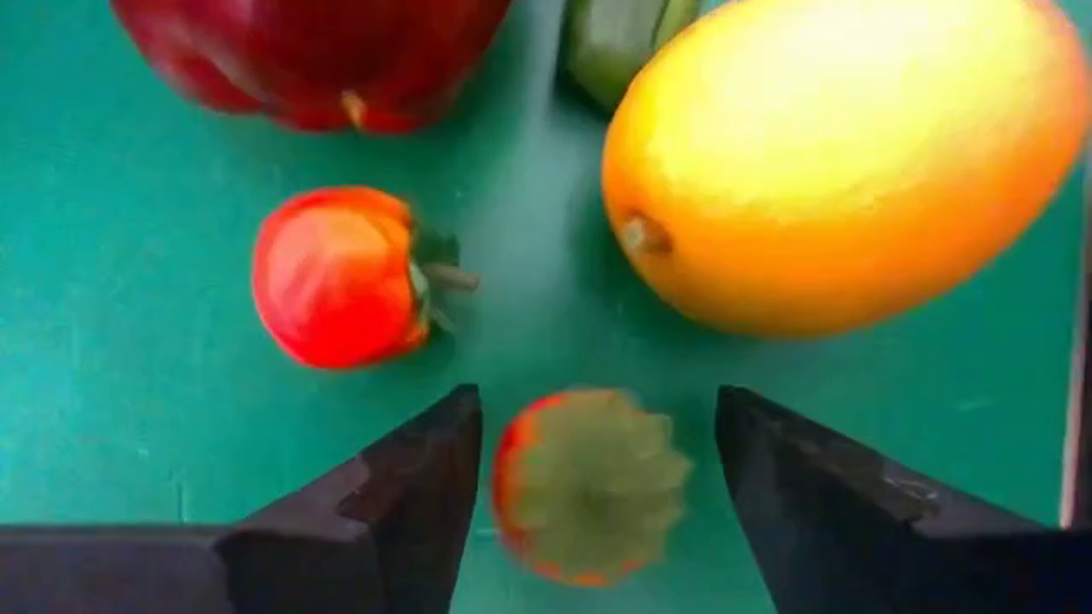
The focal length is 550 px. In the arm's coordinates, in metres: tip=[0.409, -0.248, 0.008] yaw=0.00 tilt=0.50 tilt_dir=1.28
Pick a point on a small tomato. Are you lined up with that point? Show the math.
Small tomato: pixel (587, 483)
Where the gripper would land: (601, 409)
Error right in the image ≈ -0.007 m
Error up in the image ≈ -0.012 m
Image right, in the arm's axes = (cos(yaw), sin(yaw)) = (cos(0.00), sin(0.00)) = (1.000, 0.000)
Image up, in the arm's axes = (-sin(yaw), cos(yaw)) = (0.000, 1.000)
Move = error right × image right + error up × image up = -0.007 × (1.000, 0.000) + (-0.012) × (0.000, 1.000) = (-0.007, -0.012) m
Goal = tip + move = (0.409, -0.248) + (-0.007, -0.012) = (0.402, -0.260) m
Distance to move = √((-0.007)² + (-0.012)²) = 0.014 m
Lined up (within 0.02 m)? 0.014 < 0.02, so yes
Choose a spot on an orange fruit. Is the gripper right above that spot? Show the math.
Orange fruit: pixel (847, 162)
Where the gripper would land: (601, 409)
Error right in the image ≈ 0.020 m
Error up in the image ≈ 0.032 m
Image right, in the arm's axes = (cos(yaw), sin(yaw)) = (cos(0.00), sin(0.00)) = (1.000, 0.000)
Image up, in the arm's axes = (-sin(yaw), cos(yaw)) = (0.000, 1.000)
Move = error right × image right + error up × image up = 0.020 × (1.000, 0.000) + 0.032 × (0.000, 1.000) = (0.020, 0.032) m
Goal = tip + move = (0.409, -0.248) + (0.020, 0.032) = (0.429, -0.216) m
Distance to move = √(0.020² + 0.032²) = 0.038 m
Lined up (within 0.02 m)? 0.038 ≥ 0.02, so no
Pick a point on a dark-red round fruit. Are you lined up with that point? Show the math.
Dark-red round fruit: pixel (316, 62)
Where the gripper would land: (601, 409)
Error right in the image ≈ -0.047 m
Error up in the image ≈ 0.045 m
Image right, in the arm's axes = (cos(yaw), sin(yaw)) = (cos(0.00), sin(0.00)) = (1.000, 0.000)
Image up, in the arm's axes = (-sin(yaw), cos(yaw)) = (0.000, 1.000)
Move = error right × image right + error up × image up = -0.047 × (1.000, 0.000) + 0.045 × (0.000, 1.000) = (-0.047, 0.045) m
Goal = tip + move = (0.409, -0.248) + (-0.047, 0.045) = (0.362, -0.203) m
Distance to move = √((-0.047)² + 0.045²) = 0.065 m
Lined up (within 0.02 m)? 0.065 ≥ 0.02, so no
